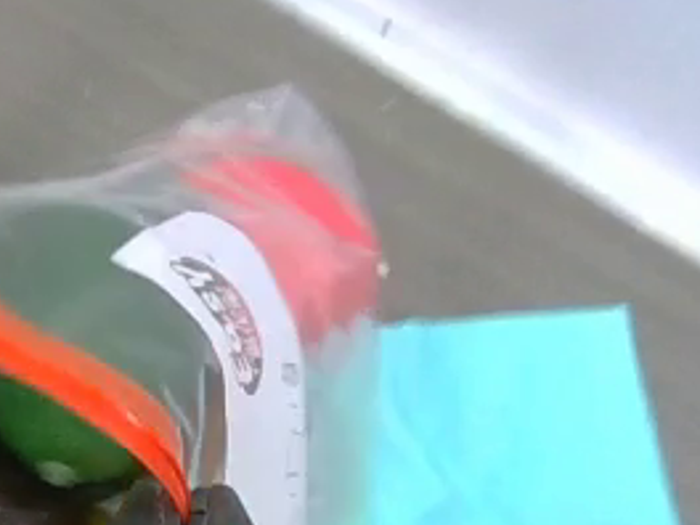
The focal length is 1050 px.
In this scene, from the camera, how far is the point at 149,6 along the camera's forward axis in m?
0.580

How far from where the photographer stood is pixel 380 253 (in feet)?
1.809

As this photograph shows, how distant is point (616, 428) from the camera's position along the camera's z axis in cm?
53.6

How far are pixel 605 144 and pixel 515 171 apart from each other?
51 mm

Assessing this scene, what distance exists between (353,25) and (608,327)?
0.216 m

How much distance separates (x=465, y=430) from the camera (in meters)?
0.517

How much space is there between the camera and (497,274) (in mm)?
563

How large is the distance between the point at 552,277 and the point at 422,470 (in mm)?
133

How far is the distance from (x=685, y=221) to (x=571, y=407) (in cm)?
13.4

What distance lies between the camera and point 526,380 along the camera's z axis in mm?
536

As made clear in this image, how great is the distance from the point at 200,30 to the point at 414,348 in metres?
0.211

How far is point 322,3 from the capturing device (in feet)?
1.988

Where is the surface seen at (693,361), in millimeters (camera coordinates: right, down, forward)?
(177, 53, 569)

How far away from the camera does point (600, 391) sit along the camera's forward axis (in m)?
0.542

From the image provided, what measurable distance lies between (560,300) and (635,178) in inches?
3.42

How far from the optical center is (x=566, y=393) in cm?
53.8

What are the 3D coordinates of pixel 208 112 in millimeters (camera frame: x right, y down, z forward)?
(-76, -79, 558)

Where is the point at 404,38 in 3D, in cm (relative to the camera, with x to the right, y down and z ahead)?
(2.8, -12.3, 60.5)
